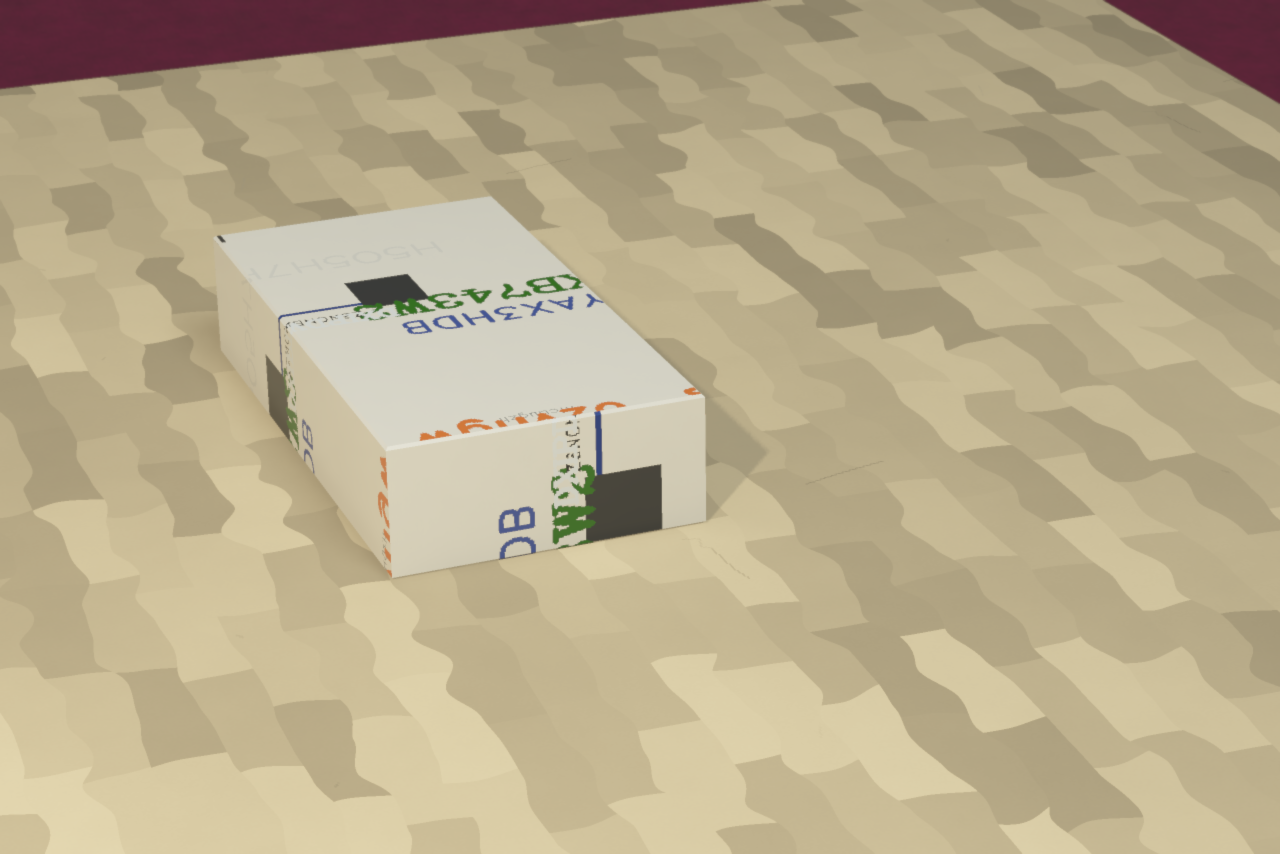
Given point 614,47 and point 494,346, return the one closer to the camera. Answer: point 494,346
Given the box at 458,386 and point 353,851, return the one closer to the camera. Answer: point 353,851
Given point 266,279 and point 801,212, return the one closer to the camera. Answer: point 266,279
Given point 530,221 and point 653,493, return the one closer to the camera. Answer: point 653,493
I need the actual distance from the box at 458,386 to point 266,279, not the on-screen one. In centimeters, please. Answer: 10.0
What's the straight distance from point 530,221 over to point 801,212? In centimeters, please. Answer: 9.0
